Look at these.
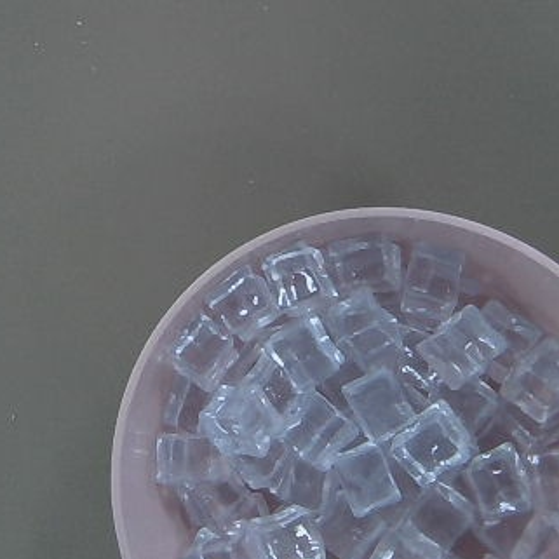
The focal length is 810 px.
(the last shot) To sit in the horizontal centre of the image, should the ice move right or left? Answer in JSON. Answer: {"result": "left"}
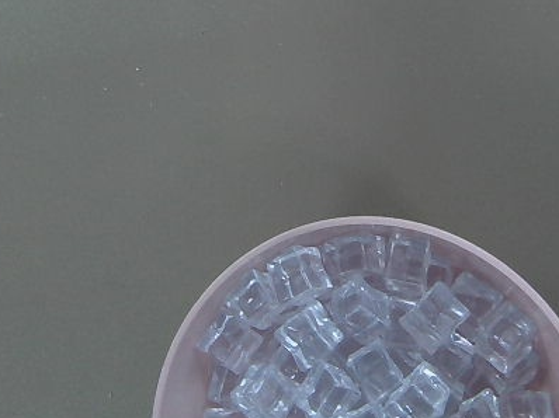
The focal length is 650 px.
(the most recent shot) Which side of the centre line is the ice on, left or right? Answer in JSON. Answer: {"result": "right"}
